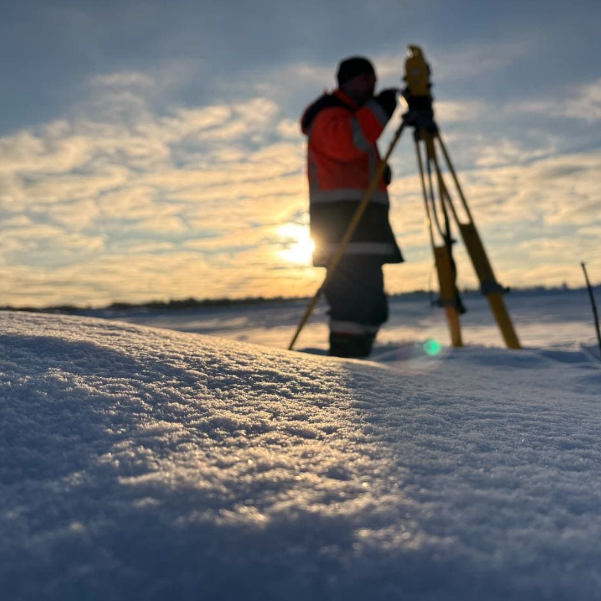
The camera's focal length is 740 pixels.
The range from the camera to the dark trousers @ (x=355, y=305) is 3.93 meters.
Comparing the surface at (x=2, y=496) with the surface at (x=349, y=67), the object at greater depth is the surface at (x=349, y=67).
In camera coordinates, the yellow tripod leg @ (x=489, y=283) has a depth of 4.23 meters.
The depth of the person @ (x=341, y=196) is 3.95 meters.
